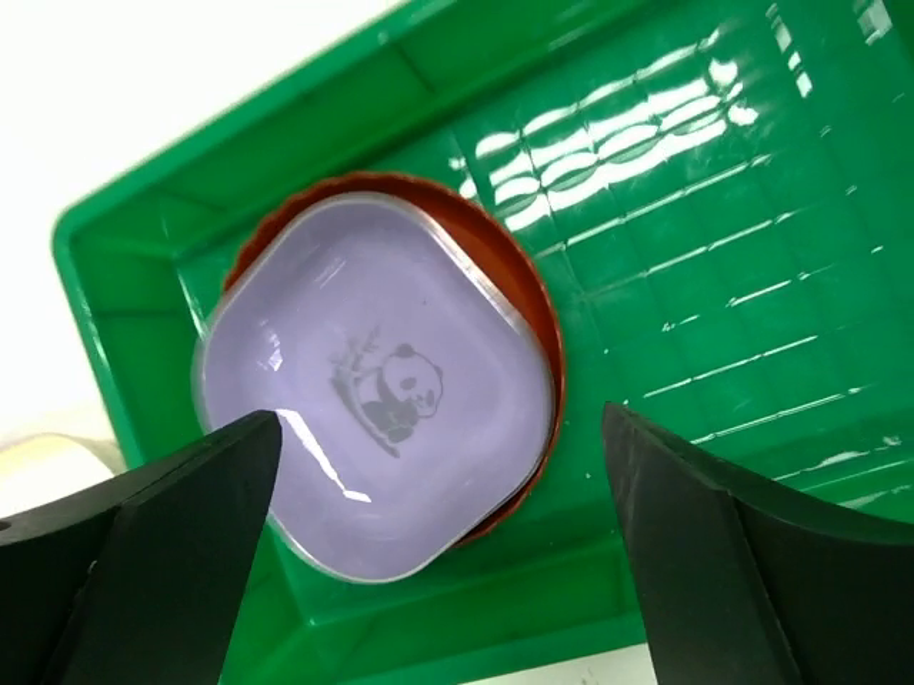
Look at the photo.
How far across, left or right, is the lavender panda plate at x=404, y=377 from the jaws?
left 1.9 cm
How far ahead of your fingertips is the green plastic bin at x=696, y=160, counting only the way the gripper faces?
12.9 cm
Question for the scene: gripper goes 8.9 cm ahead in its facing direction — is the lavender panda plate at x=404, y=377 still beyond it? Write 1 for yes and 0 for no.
0
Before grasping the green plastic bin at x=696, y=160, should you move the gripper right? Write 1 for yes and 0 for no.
1
